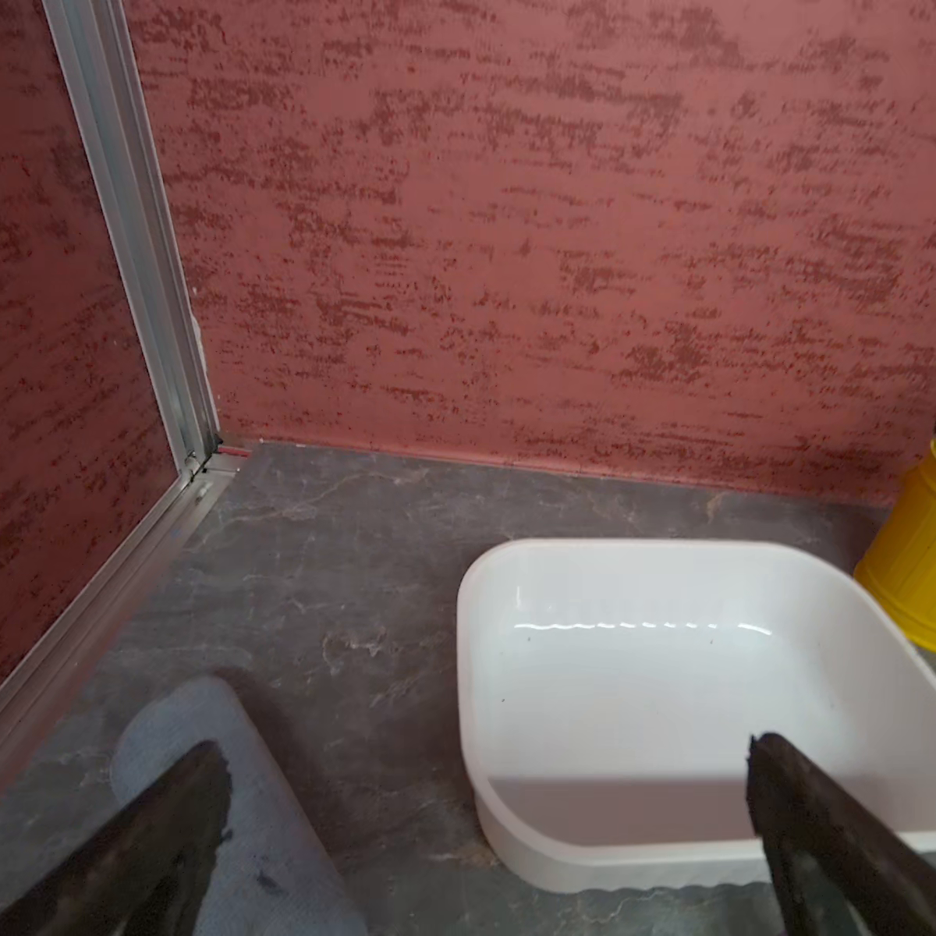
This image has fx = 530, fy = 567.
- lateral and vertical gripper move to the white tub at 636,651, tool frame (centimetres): right by 9.7 and down by 16.9
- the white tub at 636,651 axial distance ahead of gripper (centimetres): 19.2
